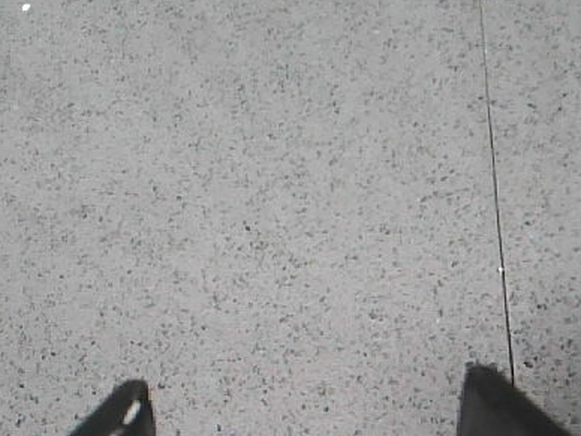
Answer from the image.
### What's the depth to pixel (454, 384) in meters? Just the number.
0.303

### As seen in the photo, which lies farther from the camera: pixel (439, 306) or pixel (300, 8)?
pixel (300, 8)

### How far are pixel (334, 265) and pixel (439, 306) from each other in meters? Just the number.
0.052

### Could you estimate how far pixel (21, 390) is from the camera in meters? Just the number.
0.371

### Distance of pixel (334, 265) from the lens in meters? Just the number.
0.341

### depth from camera for pixel (216, 262)
I need it in meters. Just the number.
0.362

### Range to pixel (289, 134) in meters? Just the number.
0.378

### Pixel (300, 8) to pixel (21, 390), how far in meters? Just the number.
0.247

